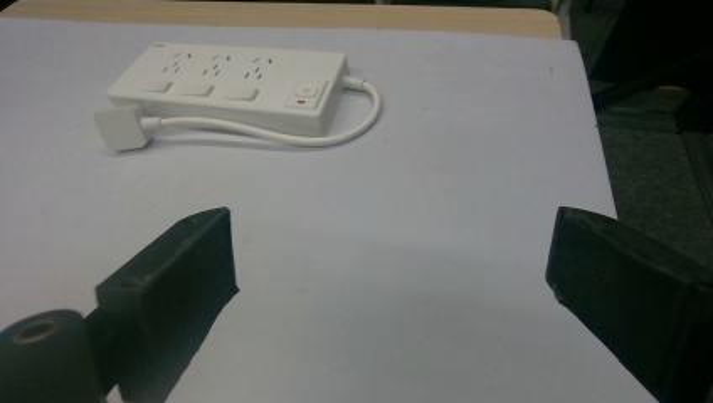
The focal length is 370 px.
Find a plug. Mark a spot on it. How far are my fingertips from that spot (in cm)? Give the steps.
Where the fingertips would meet: at (384, 229), depth ≈ 11.2 cm
Plug: at (125, 136), depth ≈ 31.0 cm
Forward = object depth - fingertip depth = 31.0 - 11.2 = 19.8 cm
Right of the fingertips ≈ -20.6 cm
Down from the fingertips ≈ -6.4 cm
Total distance = √(forward² + right² + down²) = √(19.8² + (-20.6)² + (-6.4)²) = 29.3 cm
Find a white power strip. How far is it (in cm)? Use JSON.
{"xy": [263, 93], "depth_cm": 31.1}
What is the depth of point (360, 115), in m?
0.319
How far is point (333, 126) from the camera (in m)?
0.313
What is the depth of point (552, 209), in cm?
25.0
